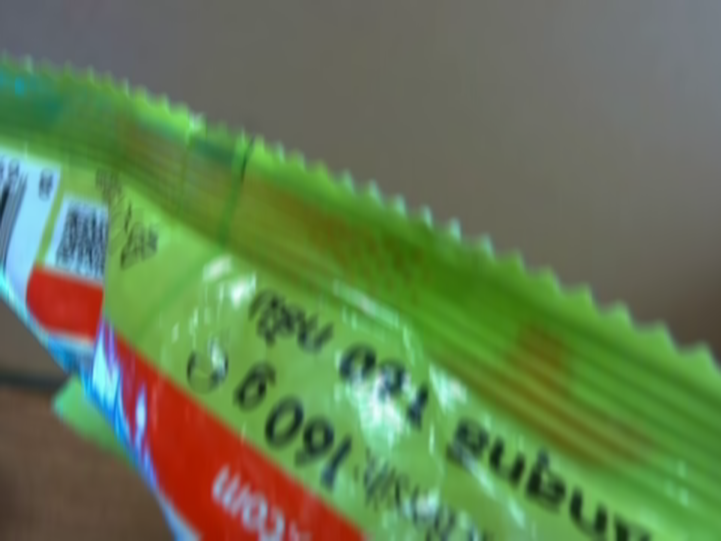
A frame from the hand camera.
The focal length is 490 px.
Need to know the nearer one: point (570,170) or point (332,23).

Point (332,23).

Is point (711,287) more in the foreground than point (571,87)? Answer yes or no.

No.

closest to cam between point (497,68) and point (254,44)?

Point (254,44).

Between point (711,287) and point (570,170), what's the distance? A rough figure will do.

24 cm.

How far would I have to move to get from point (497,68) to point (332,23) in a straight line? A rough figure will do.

9 cm.

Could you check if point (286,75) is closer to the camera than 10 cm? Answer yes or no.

No.

